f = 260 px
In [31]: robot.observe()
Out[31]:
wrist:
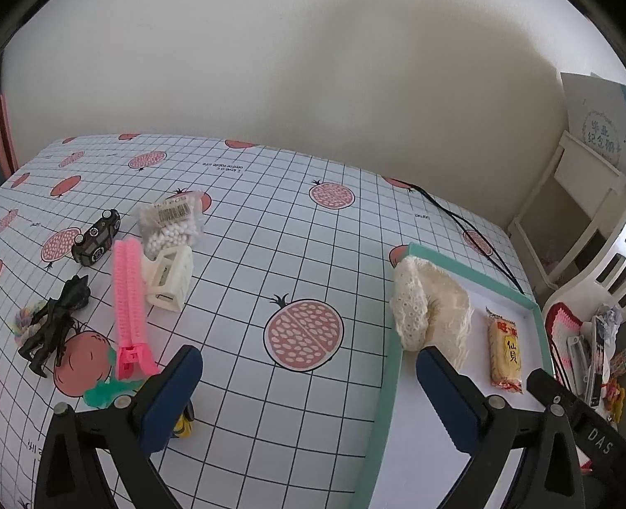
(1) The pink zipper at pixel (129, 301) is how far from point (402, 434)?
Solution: My estimate is 227 mm.
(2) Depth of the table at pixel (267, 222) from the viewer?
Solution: Estimated at 288 mm.
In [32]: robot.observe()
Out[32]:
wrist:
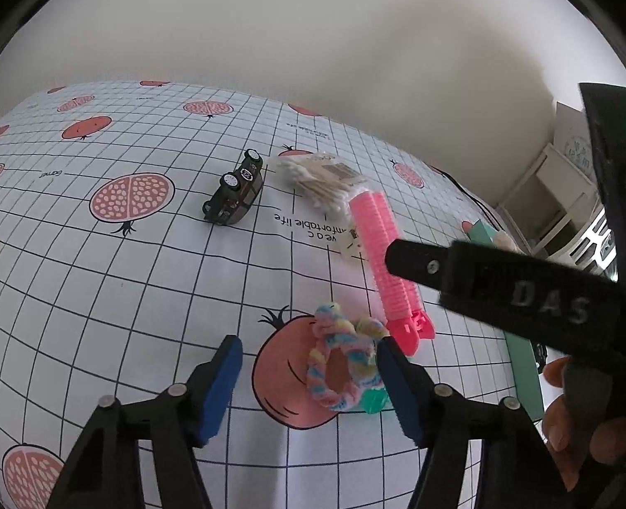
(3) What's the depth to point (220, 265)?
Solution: Roughly 151 mm from the viewpoint.
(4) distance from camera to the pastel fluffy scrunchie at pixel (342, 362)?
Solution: Looks like 124 mm.
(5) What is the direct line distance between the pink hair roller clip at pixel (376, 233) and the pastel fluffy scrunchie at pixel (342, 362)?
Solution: Estimated: 79 mm.
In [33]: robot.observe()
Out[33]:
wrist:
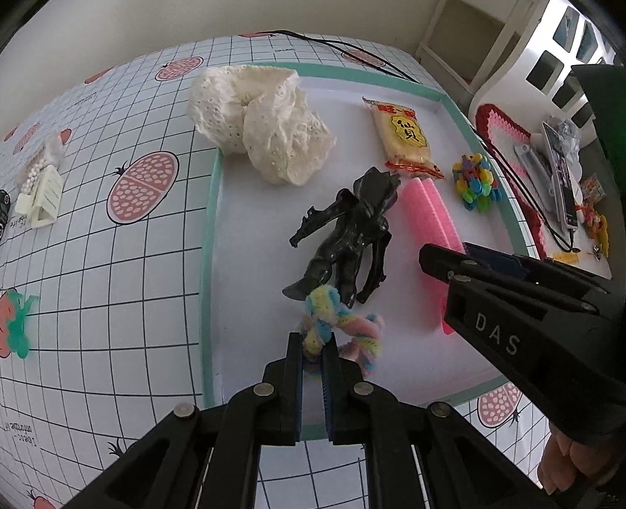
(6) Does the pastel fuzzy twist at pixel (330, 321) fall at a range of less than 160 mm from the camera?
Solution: Yes.
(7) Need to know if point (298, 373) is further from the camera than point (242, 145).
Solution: No.
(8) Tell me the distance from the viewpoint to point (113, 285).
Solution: Roughly 130 mm from the viewpoint.
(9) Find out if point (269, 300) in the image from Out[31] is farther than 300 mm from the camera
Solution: No.
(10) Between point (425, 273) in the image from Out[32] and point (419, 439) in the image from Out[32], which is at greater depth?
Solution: point (425, 273) in the image from Out[32]
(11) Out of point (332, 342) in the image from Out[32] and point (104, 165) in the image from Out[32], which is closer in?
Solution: Point (332, 342) in the image from Out[32].
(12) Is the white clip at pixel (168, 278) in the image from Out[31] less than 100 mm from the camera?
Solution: No.
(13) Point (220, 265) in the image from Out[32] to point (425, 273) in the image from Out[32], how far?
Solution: I get 116 mm.
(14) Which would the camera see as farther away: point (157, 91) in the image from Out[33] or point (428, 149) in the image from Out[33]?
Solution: Point (157, 91) in the image from Out[33] is further away.
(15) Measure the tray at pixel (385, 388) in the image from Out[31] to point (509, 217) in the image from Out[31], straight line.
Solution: About 583 mm apart.
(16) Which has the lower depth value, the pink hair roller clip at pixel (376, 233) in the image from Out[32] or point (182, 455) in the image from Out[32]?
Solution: Point (182, 455) in the image from Out[32] sits closer.
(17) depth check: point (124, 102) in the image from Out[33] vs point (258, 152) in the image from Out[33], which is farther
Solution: Point (124, 102) in the image from Out[33] lies farther out.
